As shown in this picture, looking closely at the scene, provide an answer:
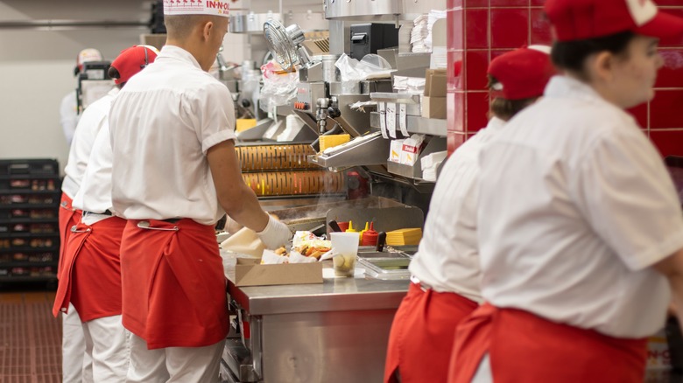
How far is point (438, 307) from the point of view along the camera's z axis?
2.35 m

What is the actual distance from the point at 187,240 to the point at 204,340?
33 centimetres

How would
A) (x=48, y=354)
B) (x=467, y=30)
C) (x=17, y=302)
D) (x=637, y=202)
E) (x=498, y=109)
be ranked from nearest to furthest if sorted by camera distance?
(x=637, y=202)
(x=498, y=109)
(x=467, y=30)
(x=48, y=354)
(x=17, y=302)

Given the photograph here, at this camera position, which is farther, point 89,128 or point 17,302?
point 17,302

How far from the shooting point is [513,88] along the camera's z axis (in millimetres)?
2127

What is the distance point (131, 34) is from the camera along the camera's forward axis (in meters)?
10.7

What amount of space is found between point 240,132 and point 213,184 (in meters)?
3.37

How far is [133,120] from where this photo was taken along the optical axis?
3.02 m

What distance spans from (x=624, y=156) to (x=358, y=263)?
1.91 m

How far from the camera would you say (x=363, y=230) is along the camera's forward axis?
13.2 feet

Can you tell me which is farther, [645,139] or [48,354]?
[48,354]

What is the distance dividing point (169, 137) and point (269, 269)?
54 cm

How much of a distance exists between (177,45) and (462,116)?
1.00 metres

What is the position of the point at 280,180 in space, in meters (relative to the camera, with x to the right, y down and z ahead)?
(-0.33, -0.06, 5.07)

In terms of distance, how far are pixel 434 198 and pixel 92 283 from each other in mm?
2179

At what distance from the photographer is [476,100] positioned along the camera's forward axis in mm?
2854

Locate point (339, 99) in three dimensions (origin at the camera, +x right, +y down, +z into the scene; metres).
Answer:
(-0.01, -0.42, 4.20)

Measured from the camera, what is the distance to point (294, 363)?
2939 millimetres

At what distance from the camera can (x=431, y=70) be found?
10.3 ft

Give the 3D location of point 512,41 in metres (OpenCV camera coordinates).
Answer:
(0.53, -0.46, 2.87)

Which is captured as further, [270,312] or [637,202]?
[270,312]

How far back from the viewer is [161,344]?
9.92ft

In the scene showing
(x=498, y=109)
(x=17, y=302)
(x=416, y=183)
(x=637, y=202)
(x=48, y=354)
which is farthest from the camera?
(x=17, y=302)
